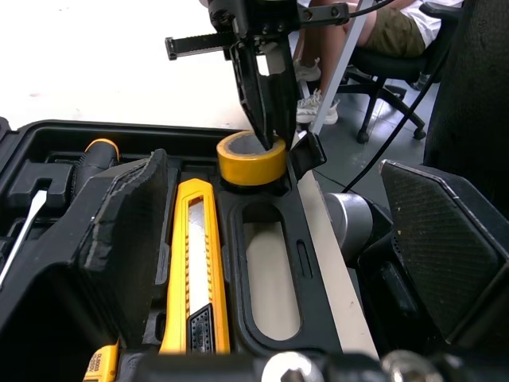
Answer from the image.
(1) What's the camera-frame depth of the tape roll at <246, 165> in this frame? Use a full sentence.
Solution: Along the camera's viewing axis, the tape roll at <246, 165> is 20.2 centimeters out.
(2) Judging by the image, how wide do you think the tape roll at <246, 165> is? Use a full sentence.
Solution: A gripper closing on the tape roll at <246, 165> needs an opening of about 4.4 centimeters.
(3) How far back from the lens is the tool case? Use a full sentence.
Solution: Judging by eye, the tool case is 22.2 centimeters from the camera.
